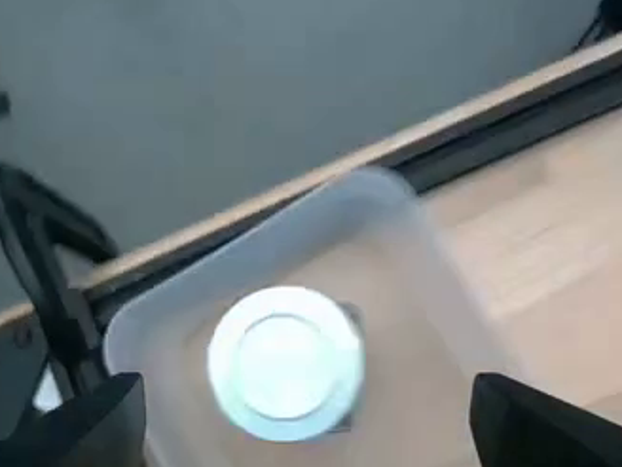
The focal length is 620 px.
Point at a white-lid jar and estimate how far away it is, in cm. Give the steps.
Location: (285, 365)
Endpoints: (286, 287), (286, 441)
Size in the image = 441 - 287 = 154 px
True size ≈ 4.6 cm
Distance = focal length * true size / size in the image = 620 * 4.6 / 154 = 18.5 cm
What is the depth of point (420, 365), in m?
0.27
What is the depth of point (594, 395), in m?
0.26
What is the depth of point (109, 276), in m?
0.29
